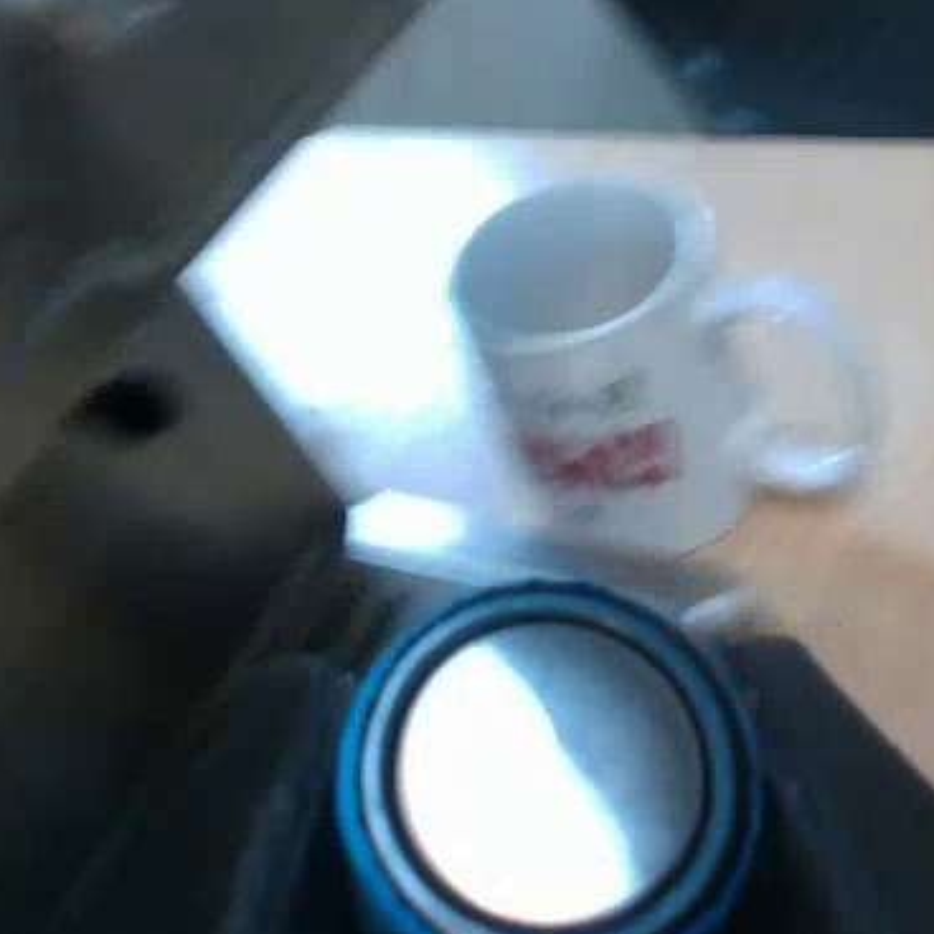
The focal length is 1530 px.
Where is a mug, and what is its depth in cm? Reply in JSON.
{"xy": [605, 402], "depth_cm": 42.7}
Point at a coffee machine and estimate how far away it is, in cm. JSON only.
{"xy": [1, 549], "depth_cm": 34.7}
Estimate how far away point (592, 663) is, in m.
0.094
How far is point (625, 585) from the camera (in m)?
0.393
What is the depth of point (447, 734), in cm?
9.2
